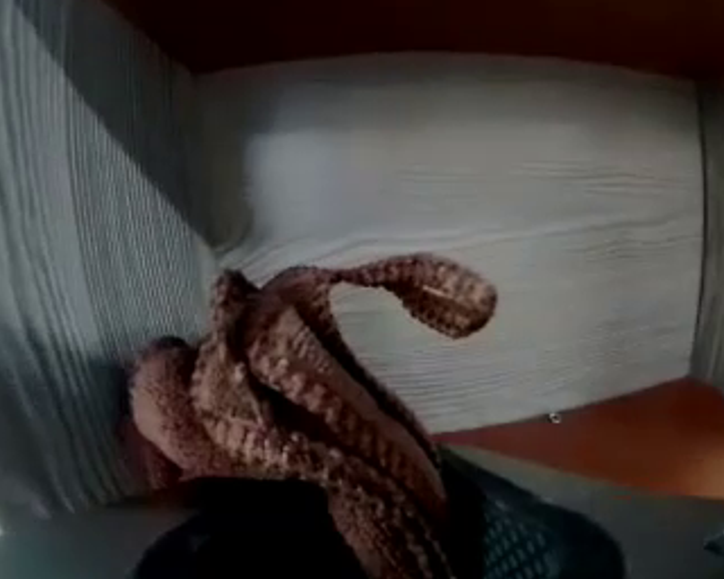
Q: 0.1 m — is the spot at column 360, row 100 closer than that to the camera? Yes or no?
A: no
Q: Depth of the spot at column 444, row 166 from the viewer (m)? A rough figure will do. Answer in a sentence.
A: The depth is 0.16 m.
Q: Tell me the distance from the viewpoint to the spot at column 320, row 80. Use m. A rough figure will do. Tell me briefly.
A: 0.14 m from the camera.
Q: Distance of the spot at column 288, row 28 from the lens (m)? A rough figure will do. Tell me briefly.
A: Looks like 0.11 m.
